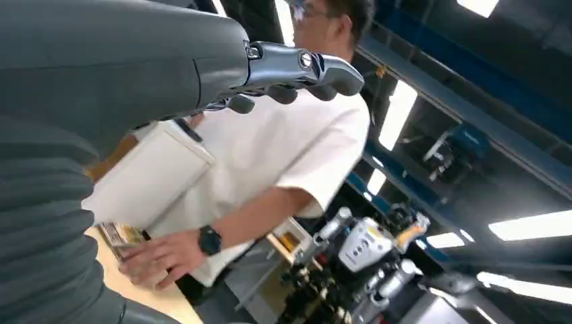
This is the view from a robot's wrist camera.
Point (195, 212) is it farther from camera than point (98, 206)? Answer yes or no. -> Yes.
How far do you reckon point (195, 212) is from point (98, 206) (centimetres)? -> 24.2cm.
